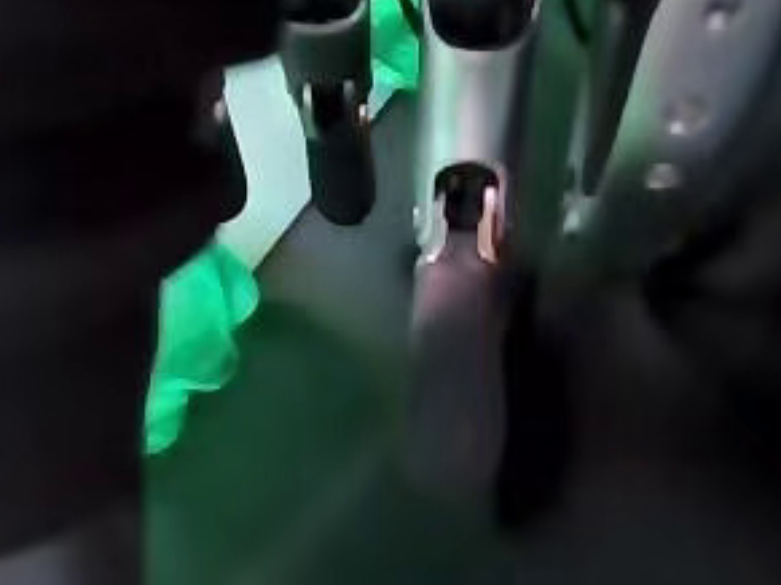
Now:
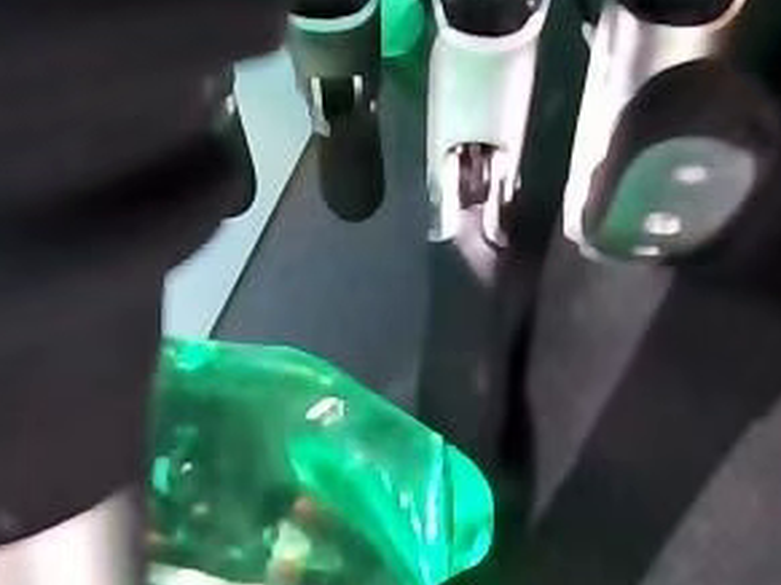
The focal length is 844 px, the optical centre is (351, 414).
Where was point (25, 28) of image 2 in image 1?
on the gripper
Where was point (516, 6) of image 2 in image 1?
on the gripper
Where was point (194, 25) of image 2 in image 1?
on the gripper
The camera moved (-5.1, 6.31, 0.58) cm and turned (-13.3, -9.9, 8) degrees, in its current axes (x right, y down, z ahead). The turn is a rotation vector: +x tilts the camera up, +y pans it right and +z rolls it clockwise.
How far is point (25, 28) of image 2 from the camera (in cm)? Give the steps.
Match in image 1: it moves with the camera, so can't triangulate
Estimated depth ≈ 4.6 cm
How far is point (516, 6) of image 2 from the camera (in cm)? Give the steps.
Match in image 1: it moves with the camera, so can't triangulate
Estimated depth ≈ 12.2 cm
